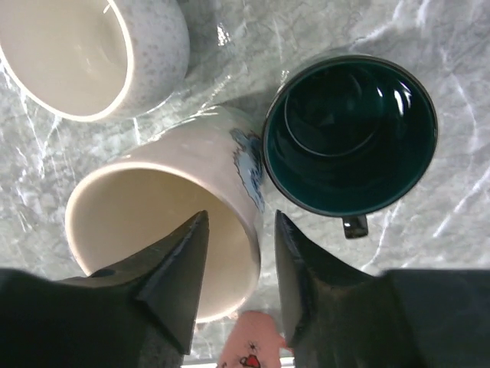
need width of the dark green-black mug at (349, 141)
Tell me briefly. Maybe 88 millimeters.
Tell me the distance from the camera to the dark green-black mug at (349, 141). Tell me briefly. Somewhere near 230 millimeters.
What's the camera depth reading for the beige cup at (203, 165)? Tell me briefly. 127 millimeters, roughly.
